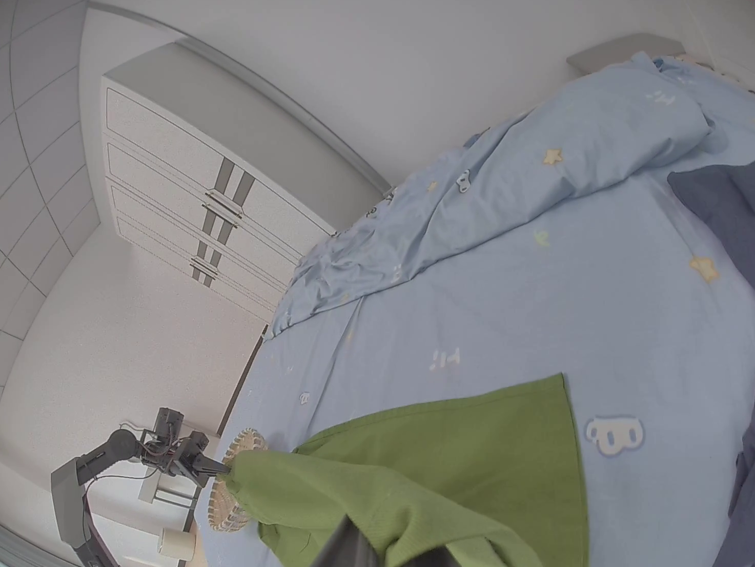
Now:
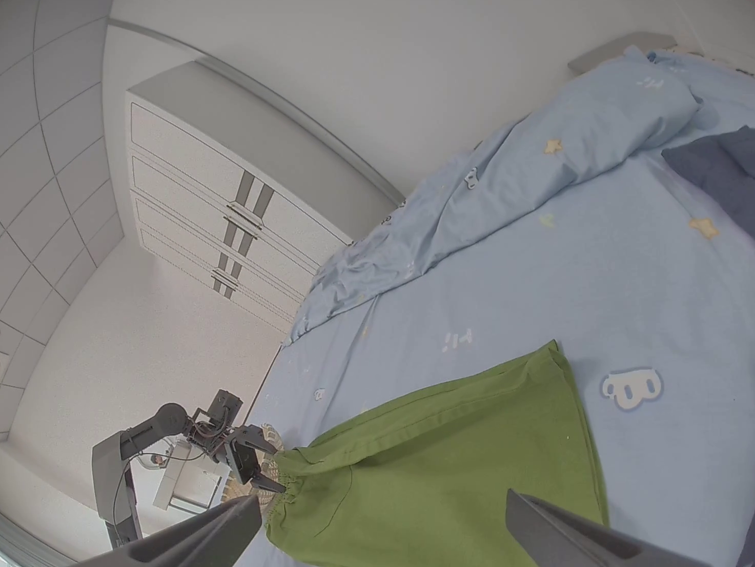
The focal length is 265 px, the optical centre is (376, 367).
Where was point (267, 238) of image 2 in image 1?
[248, 227]
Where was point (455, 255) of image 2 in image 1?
[444, 262]
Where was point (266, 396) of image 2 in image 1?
[248, 392]
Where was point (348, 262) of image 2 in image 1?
[331, 258]
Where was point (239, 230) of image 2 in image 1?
[218, 218]
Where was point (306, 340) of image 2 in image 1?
[289, 336]
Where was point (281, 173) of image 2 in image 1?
[263, 160]
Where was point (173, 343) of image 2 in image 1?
[152, 333]
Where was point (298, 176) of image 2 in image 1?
[280, 164]
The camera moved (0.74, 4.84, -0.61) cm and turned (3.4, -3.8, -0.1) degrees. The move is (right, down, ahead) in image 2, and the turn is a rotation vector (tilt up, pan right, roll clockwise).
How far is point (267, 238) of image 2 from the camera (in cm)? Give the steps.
Same point in image 1: (248, 227)
Lens distortion: too large to triangulate
Depth ≈ 142.2 cm
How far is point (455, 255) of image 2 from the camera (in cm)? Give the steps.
Same point in image 1: (444, 262)
Lens distortion: too large to triangulate
Depth ≈ 48.8 cm
